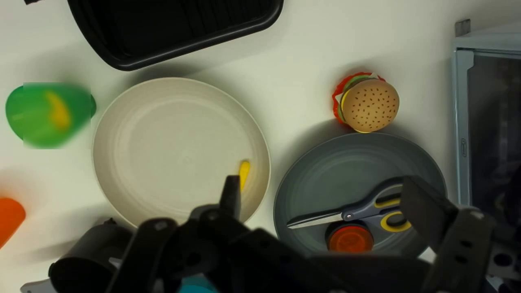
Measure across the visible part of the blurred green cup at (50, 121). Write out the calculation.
Actual size ≈ 8.0 cm
Opposite edges: (50, 82), (50, 148)
Size in the image = 148 − 82 = 66 px
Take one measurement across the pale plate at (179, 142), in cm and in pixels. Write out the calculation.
Actual size ≈ 25.1 cm
Opposite edges: (92, 154), (267, 147)
Size in the image = √((267 − 92)² + (154 − 147)²) = 175 px
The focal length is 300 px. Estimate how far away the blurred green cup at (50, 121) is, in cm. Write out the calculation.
Depth = focal length × actual size ÷ size in the image = 300 × 8.0 ÷ 66 = 36.4 cm
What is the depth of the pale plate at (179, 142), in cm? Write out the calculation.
Depth = focal length × actual size ÷ size in the image = 300 × 25.1 ÷ 175 = 43.0 cm
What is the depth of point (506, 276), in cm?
11.5
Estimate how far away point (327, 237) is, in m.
0.472
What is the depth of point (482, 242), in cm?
9.2
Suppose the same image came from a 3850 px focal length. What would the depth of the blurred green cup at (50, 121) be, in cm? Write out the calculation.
Depth = focal length × actual size ÷ size in the image = 3850 × 8.0 ÷ 66 = 466.7 cm
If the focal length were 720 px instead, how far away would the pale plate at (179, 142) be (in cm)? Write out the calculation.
Depth = focal length × actual size ÷ size in the image = 720 × 25.1 ÷ 175 = 103.3 cm
